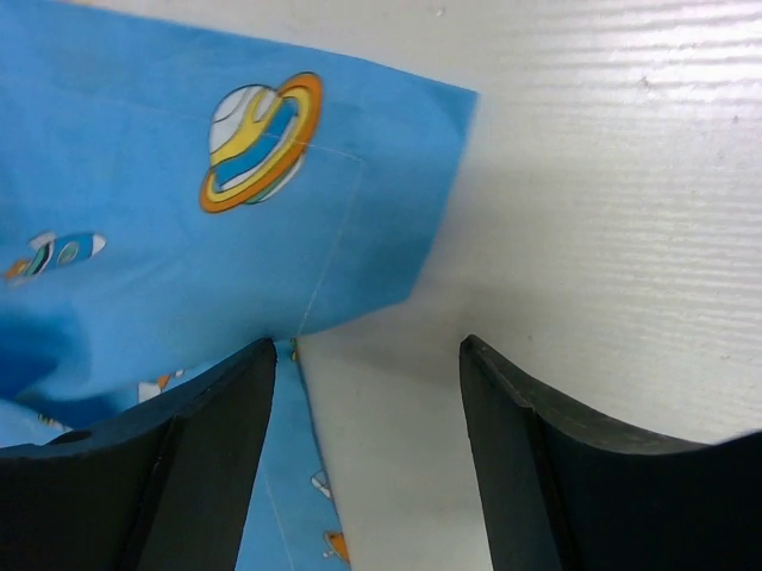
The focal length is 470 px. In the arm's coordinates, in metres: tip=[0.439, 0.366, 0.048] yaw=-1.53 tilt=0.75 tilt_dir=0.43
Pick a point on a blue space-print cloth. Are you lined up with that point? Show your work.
Blue space-print cloth: pixel (212, 190)
Going straight down, the gripper lands at: (376, 341)
Gap right in the picture ≈ -0.055 m
Gap up in the picture ≈ 0.050 m
Picture right, in the arm's axes = (cos(yaw), sin(yaw)) = (cos(-1.53), sin(-1.53)) = (0.041, -0.999)
Picture up, in the arm's axes = (-sin(yaw), cos(yaw)) = (0.999, 0.041)
Move = gap right * picture right + gap up * picture up = -0.055 * (0.041, -0.999) + 0.050 * (0.999, 0.041) = (0.048, 0.057) m
Goal = tip + move = (0.439, 0.366) + (0.048, 0.057) = (0.487, 0.423) m
Distance to move = sqrt(0.048^2 + 0.057^2) = 0.075 m
Lined up (within 0.02 m)? 0.075 >= 0.02, so no
